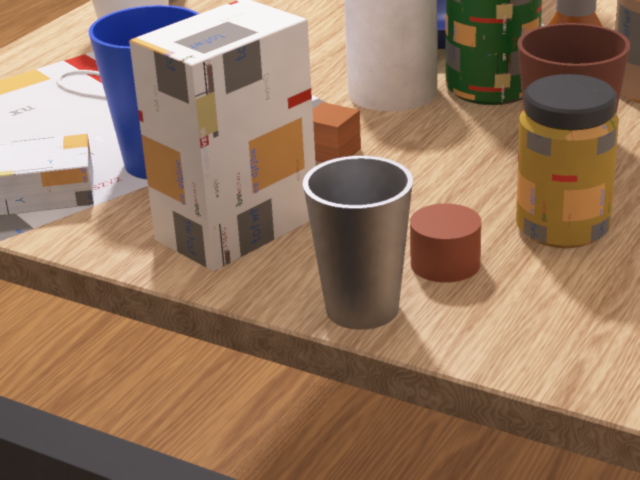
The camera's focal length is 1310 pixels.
the jar @ 566,160 / the cylinder @ 445,242 distance ... 9.7 cm
range to the spot at pixel 348,167 ... 83.2 cm
the box @ 226,129 ↔ the cup @ 359,236 distance ... 13.3 cm
viewer distance to the box @ 226,129 ... 86.1 cm
the spot at pixel 38,39 distance to camera ... 128.6 cm
the cup @ 359,236 range from camera ... 78.7 cm
